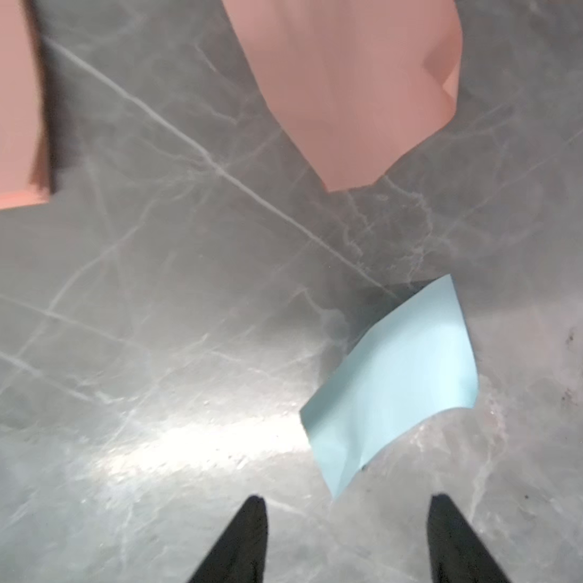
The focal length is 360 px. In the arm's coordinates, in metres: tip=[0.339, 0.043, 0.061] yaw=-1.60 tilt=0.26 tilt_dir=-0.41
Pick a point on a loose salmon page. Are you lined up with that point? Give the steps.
Loose salmon page: pixel (353, 83)
Spot straight below the gripper: (330, 436)
Offset right in the image ≈ 0.008 m
Offset up in the image ≈ 0.111 m
Image right, in the arm's axes = (cos(yaw), sin(yaw)) = (cos(-1.60), sin(-1.60)) = (-0.029, -1.000)
Image up, in the arm's axes = (-sin(yaw), cos(yaw)) = (1.000, -0.029)
Move = offset right · image right + offset up · image up = 0.008 · (-0.029, -1.000) + 0.111 · (1.000, -0.029) = (0.111, -0.011) m
Target = tip + move = (0.339, 0.043) + (0.111, -0.011) = (0.450, 0.032) m
Distance to move = √(0.111² + (-0.011)²) = 0.112 m
Lined up (within 0.02 m)? 0.112 ≥ 0.02, so no
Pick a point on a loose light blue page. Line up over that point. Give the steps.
Loose light blue page: pixel (397, 381)
Spot straight below the gripper: (330, 436)
Offset right in the image ≈ 0.027 m
Offset up in the image ≈ 0.015 m
Image right, in the arm's axes = (cos(yaw), sin(yaw)) = (cos(-1.60), sin(-1.60)) = (-0.029, -1.000)
Image up, in the arm's axes = (-sin(yaw), cos(yaw)) = (1.000, -0.029)
Move = offset right · image right + offset up · image up = 0.027 · (-0.029, -1.000) + 0.015 · (1.000, -0.029) = (0.014, -0.027) m
Target = tip + move = (0.339, 0.043) + (0.014, -0.027) = (0.353, 0.016) m
Distance to move = √(0.014² + (-0.027)²) = 0.030 m
Already lined up (within 0.02 m)? 0.030 ≥ 0.02, so no
